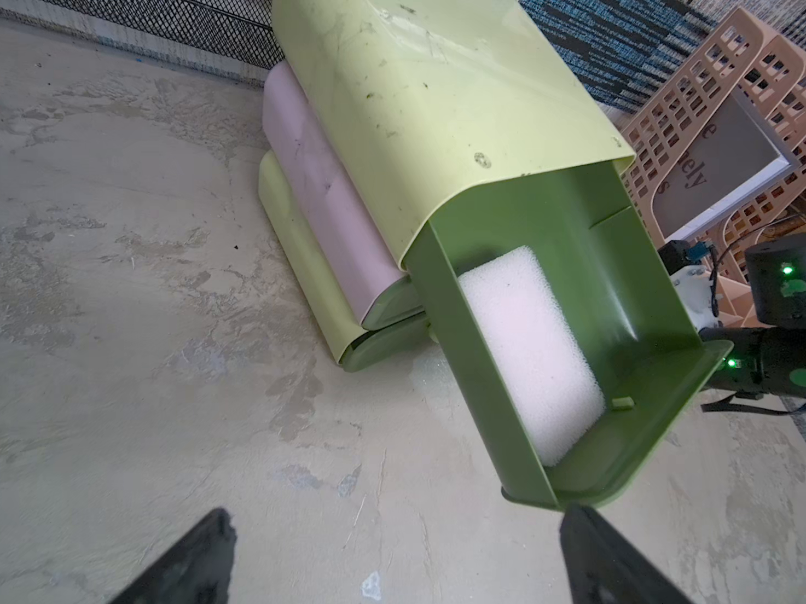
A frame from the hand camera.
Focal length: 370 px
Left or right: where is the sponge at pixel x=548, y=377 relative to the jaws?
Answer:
Right for the sponge at pixel x=548, y=377.
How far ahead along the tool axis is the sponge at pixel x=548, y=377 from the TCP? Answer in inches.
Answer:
4.5 in in the pointing direction.
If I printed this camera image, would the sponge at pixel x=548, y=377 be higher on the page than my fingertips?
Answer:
Yes.
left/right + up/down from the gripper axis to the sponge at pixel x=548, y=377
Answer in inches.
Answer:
Move the gripper 3.3 in to the right and 1.5 in down.
